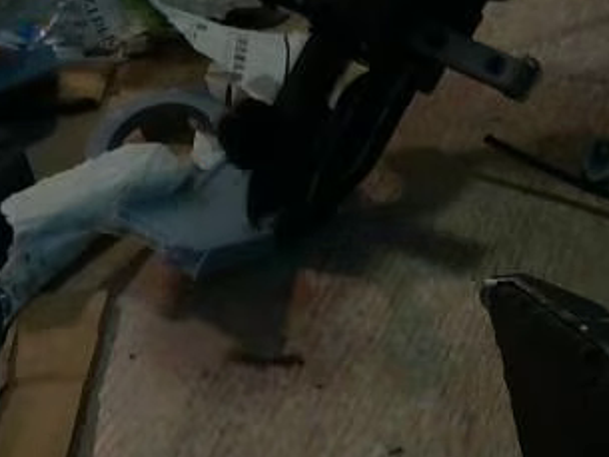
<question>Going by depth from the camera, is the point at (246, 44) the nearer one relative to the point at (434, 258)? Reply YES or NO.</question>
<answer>NO.</answer>
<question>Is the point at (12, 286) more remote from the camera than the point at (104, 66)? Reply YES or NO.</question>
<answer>NO.</answer>
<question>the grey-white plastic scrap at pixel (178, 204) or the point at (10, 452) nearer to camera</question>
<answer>The point at (10, 452).</answer>
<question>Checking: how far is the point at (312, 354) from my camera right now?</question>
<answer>Around 0.255 meters.</answer>
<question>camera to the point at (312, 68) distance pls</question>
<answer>Around 0.270 meters.</answer>
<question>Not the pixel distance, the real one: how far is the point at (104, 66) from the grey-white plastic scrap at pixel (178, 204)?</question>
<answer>Around 0.149 meters.</answer>
